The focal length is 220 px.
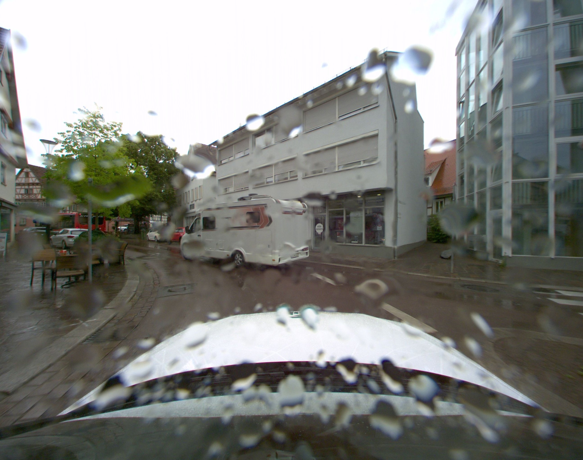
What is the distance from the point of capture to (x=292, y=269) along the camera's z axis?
804 cm

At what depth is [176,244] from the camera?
19.4 m

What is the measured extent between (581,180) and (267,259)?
41.2ft

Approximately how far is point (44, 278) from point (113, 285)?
5.47ft

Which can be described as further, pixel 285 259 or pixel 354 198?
pixel 354 198

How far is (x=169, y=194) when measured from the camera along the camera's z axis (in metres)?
25.7

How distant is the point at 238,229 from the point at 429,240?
17.6 metres

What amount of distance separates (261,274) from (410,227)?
395 inches

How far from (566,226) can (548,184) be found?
8.69 ft

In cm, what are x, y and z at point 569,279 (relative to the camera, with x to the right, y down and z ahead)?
(829, 151, 659)

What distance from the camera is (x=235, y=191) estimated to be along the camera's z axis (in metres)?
18.2

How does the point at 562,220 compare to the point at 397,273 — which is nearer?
the point at 397,273

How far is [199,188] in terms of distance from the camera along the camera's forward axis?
2432 centimetres

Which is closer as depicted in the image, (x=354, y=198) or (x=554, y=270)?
(x=554, y=270)

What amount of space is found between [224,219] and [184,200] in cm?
2283

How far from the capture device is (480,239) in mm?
10367

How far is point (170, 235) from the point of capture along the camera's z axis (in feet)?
63.1

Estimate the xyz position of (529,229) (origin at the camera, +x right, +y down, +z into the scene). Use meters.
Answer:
(10.28, 0.04, 9.58)

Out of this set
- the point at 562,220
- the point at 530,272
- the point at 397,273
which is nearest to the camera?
the point at 397,273

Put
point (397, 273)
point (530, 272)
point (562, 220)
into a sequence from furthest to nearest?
point (562, 220) > point (530, 272) > point (397, 273)

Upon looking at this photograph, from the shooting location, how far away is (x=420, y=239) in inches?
610

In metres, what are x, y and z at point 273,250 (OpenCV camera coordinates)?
(-0.78, 0.75, 7.63)

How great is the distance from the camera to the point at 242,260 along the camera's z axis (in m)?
8.53
